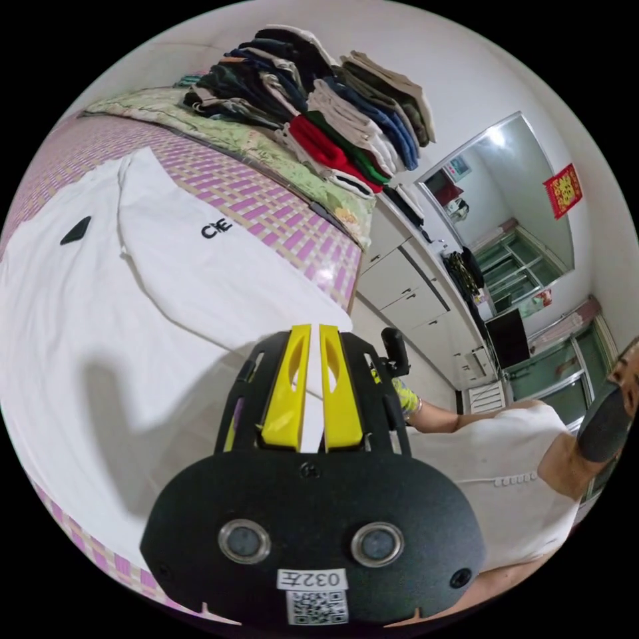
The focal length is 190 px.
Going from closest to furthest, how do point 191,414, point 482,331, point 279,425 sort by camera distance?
1. point 279,425
2. point 191,414
3. point 482,331

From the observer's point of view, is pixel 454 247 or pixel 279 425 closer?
pixel 279 425

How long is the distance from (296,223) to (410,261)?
45.57 inches

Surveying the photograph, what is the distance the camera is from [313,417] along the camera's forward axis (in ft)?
0.56

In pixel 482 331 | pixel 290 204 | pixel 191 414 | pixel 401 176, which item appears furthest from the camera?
pixel 482 331

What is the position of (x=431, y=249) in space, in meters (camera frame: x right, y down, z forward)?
(0.808, -0.561, 1.166)

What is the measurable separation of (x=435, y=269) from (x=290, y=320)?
1368 mm

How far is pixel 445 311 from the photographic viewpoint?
1376 mm

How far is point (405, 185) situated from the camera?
100.9cm

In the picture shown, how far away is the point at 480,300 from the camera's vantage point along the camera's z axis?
4.964 feet

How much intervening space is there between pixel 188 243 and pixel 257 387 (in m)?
0.16

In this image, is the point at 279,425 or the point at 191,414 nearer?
the point at 279,425

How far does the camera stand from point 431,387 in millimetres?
1823

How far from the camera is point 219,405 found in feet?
0.39

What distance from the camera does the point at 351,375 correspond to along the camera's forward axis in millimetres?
85

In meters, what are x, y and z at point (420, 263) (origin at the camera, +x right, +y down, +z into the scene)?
(0.709, -0.448, 1.188)

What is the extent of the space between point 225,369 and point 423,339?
6.125 feet

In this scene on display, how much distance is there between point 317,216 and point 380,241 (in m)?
0.97

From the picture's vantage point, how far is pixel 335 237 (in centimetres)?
36.3

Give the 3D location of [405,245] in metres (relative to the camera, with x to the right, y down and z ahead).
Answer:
(0.573, -0.550, 1.137)

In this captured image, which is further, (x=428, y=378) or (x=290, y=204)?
(x=428, y=378)

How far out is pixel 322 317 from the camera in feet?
0.76

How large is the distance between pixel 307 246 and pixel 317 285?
0.08m
